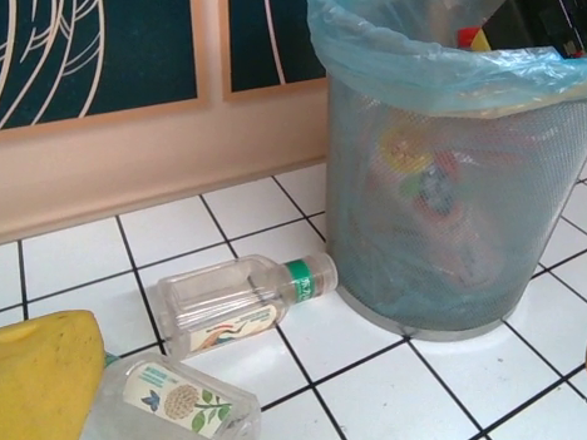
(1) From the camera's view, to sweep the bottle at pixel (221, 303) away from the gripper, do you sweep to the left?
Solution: yes
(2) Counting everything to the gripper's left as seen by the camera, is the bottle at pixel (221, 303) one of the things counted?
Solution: yes
